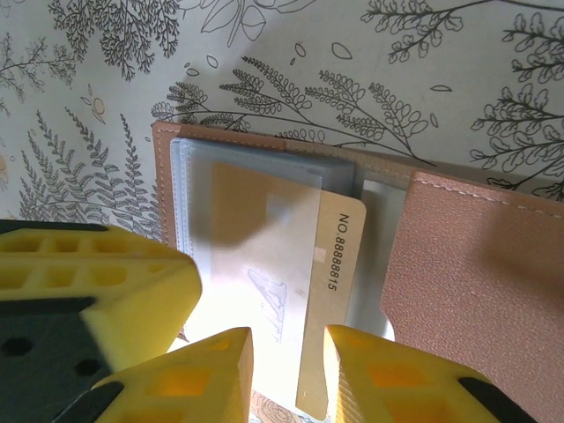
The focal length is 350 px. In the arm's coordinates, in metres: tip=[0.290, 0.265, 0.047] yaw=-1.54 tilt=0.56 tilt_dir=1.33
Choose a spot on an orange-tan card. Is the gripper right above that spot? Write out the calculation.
Orange-tan card: at (333, 264)
Spot straight below the gripper: (316, 311)
Offset right in the image ≈ 0.006 m
Offset up in the image ≈ 0.018 m
Image right, in the arm's axes = (cos(yaw), sin(yaw)) = (cos(-1.54), sin(-1.54)) = (0.031, -1.000)
Image up, in the arm's axes = (-sin(yaw), cos(yaw)) = (1.000, 0.031)
Move = offset right × image right + offset up × image up = 0.006 × (0.031, -1.000) + 0.018 × (1.000, 0.031) = (0.018, -0.005) m
New position = tip + move = (0.290, 0.265) + (0.018, -0.005) = (0.308, 0.260) m
Distance to move = √(0.018² + (-0.005)²) = 0.019 m
Lined up (within 0.02 m)? 0.019 < 0.02, so yes
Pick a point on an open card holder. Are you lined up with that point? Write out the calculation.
Open card holder: at (476, 282)
Spot straight below the gripper: (316, 311)
Offset right in the image ≈ 0.042 m
Offset up in the image ≈ 0.018 m
Image right, in the arm's axes = (cos(yaw), sin(yaw)) = (cos(-1.54), sin(-1.54)) = (0.031, -1.000)
Image up, in the arm's axes = (-sin(yaw), cos(yaw)) = (1.000, 0.031)
Move = offset right × image right + offset up × image up = 0.042 × (0.031, -1.000) + 0.018 × (1.000, 0.031) = (0.019, -0.041) m
New position = tip + move = (0.290, 0.265) + (0.019, -0.041) = (0.309, 0.224) m
Distance to move = √(0.019² + (-0.041)²) = 0.045 m
Lined up (within 0.02 m)? 0.045 ≥ 0.02, so no
